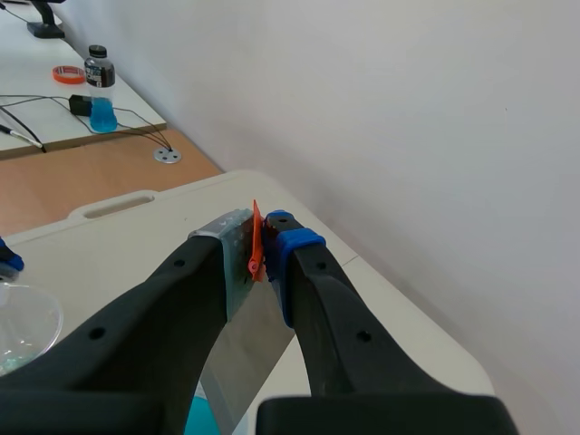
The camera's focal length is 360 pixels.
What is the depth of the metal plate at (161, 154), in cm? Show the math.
True size: about 7.3 cm
Opposite edges: (153, 153), (180, 157)
Apparent size = sqrt((180 - 153)^2 + (157 - 153)^2) = 27 px
Distance from the camera = focal length * true size / apparent size = 360 * 7.3 / 27 = 97.3 cm
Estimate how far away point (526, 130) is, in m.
0.48
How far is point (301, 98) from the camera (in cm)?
73.2
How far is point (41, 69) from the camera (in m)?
1.11
